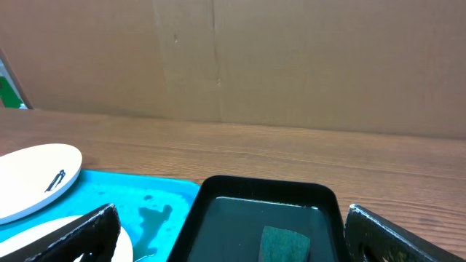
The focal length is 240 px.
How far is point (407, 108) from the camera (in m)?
0.53
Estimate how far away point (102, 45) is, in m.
0.65
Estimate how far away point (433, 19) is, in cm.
44.2
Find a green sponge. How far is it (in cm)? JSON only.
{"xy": [285, 246], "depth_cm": 26.2}
